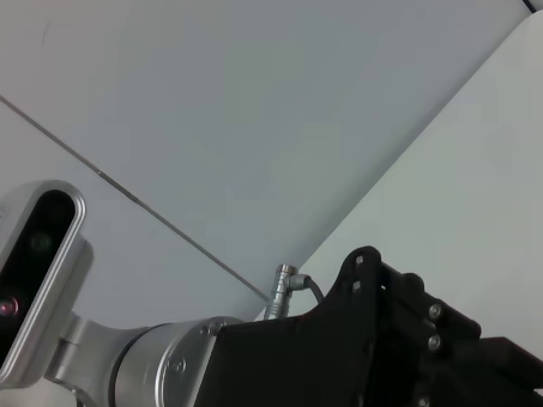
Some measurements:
Prompt: Distance of point (113, 77) relative to point (505, 113)? Use centimetres. Return JSON.
Response: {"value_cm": 34.6}

Prompt: Distance, point (66, 208) to point (70, 141)? Use centimetres. Return JSON.
Response: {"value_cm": 38.4}

Prompt: Can you estimate how far point (381, 117) is from point (243, 41)? Use centimetres. Return JSON.
Response: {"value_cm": 16.2}

Prompt: Depth reading at point (113, 77)? Use centimetres. Return JSON.
Response: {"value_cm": 63.7}

Prompt: Where along the depth axis is point (66, 208), counting from the camera? Use centimetres. Return JSON.
Response: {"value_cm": 27.8}

Prompt: what is distance of point (505, 113) to the camera
Use centimetres. Return JSON.
Response: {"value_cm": 63.6}

Prompt: Give the depth of point (319, 146) relative to the camera. Use centimetres. Return JSON.
Response: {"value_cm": 71.4}

